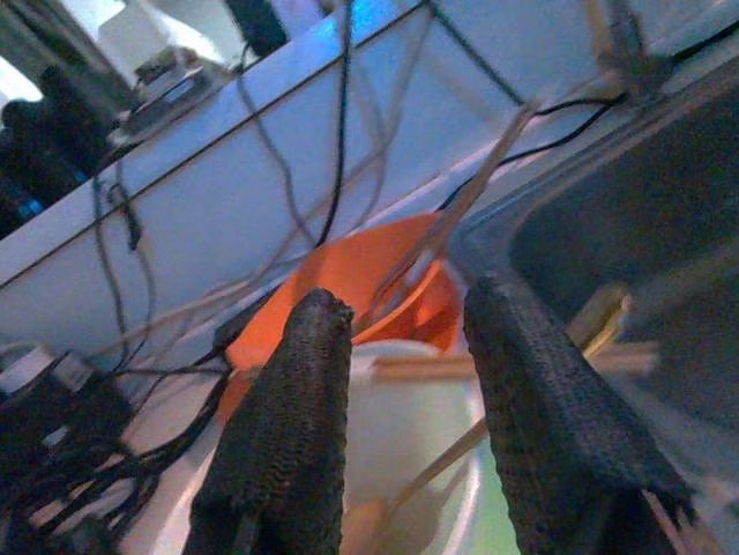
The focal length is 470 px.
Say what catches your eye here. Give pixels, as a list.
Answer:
- white bowl (408, 434)

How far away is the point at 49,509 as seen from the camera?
421mm

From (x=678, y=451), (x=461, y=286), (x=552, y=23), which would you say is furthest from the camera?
(x=552, y=23)

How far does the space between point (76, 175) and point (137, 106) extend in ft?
0.467

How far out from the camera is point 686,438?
0.186m

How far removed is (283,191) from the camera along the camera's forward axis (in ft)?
1.591

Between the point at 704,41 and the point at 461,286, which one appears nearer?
the point at 461,286

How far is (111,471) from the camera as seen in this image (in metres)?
0.422

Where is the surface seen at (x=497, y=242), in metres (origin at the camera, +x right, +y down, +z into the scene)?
(0.110, -0.031, 0.412)

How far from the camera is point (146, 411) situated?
1.688 feet

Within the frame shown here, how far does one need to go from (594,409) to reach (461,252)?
370 mm

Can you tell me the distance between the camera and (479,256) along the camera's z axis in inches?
15.98

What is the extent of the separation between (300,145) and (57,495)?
1.326ft

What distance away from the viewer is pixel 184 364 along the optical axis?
0.536m

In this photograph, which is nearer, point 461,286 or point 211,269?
point 461,286

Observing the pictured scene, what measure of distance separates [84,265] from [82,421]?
6.36 inches

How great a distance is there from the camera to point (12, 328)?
1.716ft

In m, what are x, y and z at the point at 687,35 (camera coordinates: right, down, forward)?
(0.334, -0.257, 0.491)
